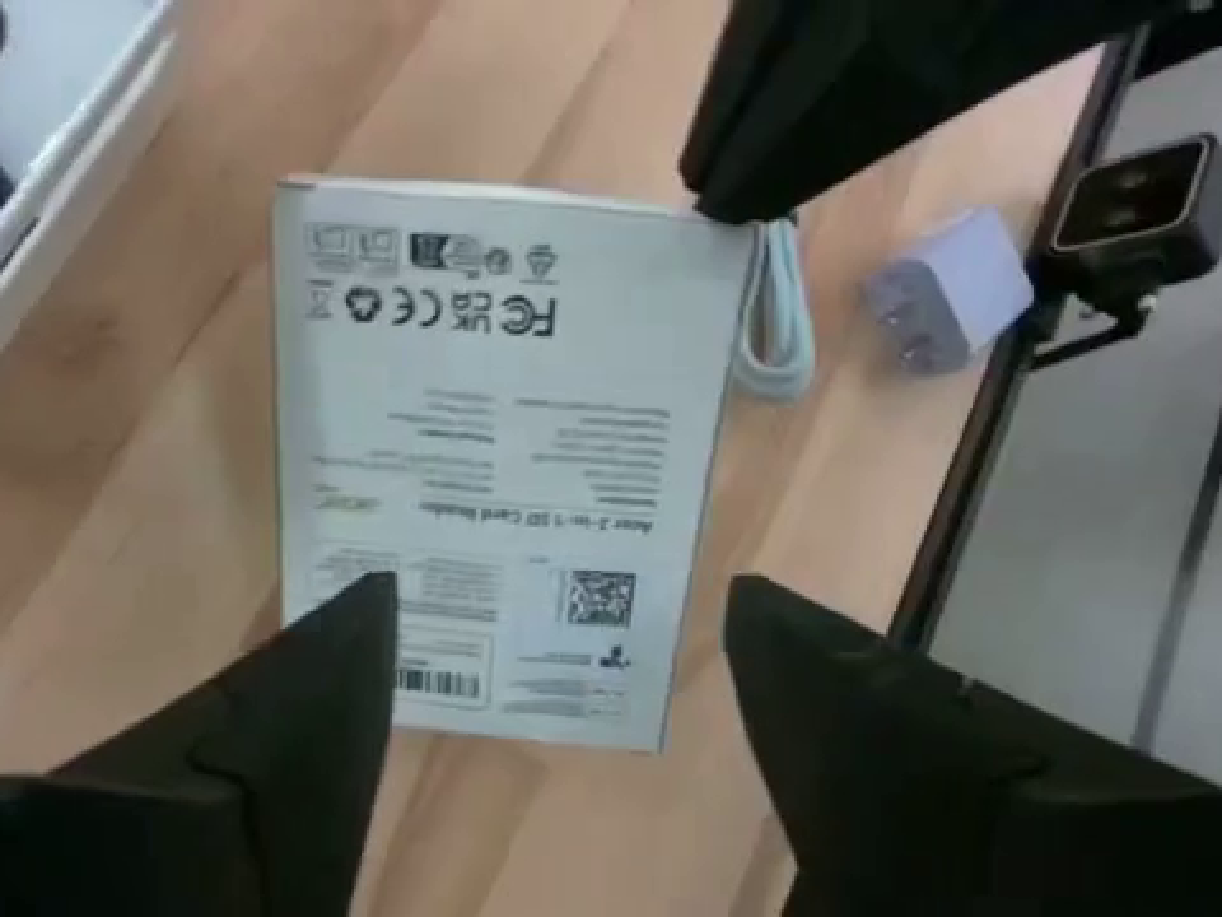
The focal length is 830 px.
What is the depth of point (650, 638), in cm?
17.0
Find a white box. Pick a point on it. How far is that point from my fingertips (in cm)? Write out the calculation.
Where the fingertips would meet: pixel (567, 610), depth: about 11.0 cm
White box: pixel (497, 459), depth: about 15.8 cm
Forward = object depth - fingertip depth = 15.8 - 11.0 = 4.8 cm
Right of the fingertips: about -0.9 cm
Down from the fingertips: about -2.0 cm
Straight-line distance = sqrt(forward^2 + right^2 + down^2) = sqrt(4.8^2 + (-0.9)^2 + (-2.0)^2) = 5.3 cm
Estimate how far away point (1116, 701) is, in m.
1.65
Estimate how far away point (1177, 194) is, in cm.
28.2
